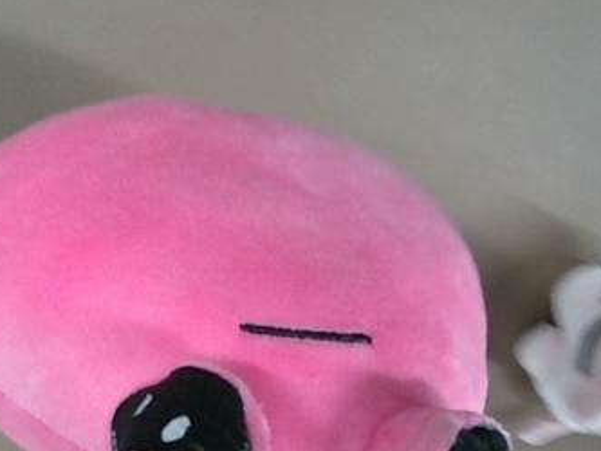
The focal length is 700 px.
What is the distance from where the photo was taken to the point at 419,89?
0.50 m

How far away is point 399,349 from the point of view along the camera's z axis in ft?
0.58

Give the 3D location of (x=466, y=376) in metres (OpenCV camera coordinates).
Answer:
(0.044, 0.040, 0.185)

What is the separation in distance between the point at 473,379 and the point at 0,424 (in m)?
0.12

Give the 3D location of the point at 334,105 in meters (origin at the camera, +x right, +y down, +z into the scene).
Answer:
(0.022, -0.080, 0.492)

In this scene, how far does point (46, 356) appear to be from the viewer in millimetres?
155

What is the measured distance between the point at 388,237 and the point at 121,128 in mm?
78

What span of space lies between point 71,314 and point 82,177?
37mm

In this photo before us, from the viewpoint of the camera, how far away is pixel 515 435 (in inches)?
22.36

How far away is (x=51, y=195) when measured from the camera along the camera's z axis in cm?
17.1

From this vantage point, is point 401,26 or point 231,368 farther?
point 401,26

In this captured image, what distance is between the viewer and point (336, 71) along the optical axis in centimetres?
48.6

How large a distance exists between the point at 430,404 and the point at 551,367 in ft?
1.24

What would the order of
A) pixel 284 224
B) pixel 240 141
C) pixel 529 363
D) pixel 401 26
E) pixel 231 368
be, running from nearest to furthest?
pixel 231 368
pixel 284 224
pixel 240 141
pixel 401 26
pixel 529 363

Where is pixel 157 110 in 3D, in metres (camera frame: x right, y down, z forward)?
(-0.042, -0.033, 0.205)

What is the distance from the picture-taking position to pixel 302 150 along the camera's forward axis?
211mm

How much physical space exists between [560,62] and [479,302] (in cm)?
34.8

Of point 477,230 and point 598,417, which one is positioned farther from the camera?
point 477,230

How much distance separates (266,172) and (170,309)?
5.2 centimetres

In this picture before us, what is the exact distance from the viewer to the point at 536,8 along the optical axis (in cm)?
49.4

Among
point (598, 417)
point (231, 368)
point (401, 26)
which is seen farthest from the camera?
point (401, 26)

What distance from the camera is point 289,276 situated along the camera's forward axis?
17.4 cm

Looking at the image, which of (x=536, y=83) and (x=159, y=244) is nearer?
(x=159, y=244)
